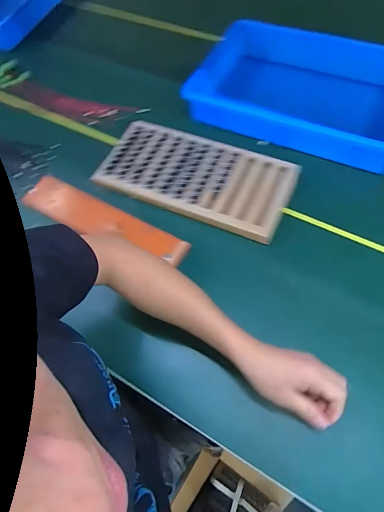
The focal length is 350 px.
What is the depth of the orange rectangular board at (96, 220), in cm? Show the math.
Opposite edges: (33, 188), (181, 261)
Real size ~ 30.2 cm
Size in the image = sqrt((181 - 33)**2 + (261 - 188)**2) = 165 px
Depth = focal length * real size / size in the image = 350 * 30.2 / 165 = 64.1 cm
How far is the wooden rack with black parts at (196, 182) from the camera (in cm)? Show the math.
Opposite edges: (114, 145), (285, 207)
Real size ~ 34.9 cm
Size in the image = sqrt((285 - 114)**2 + (207 - 145)**2) = 182 px
Depth = focal length * real size / size in the image = 350 * 34.9 / 182 = 67.1 cm
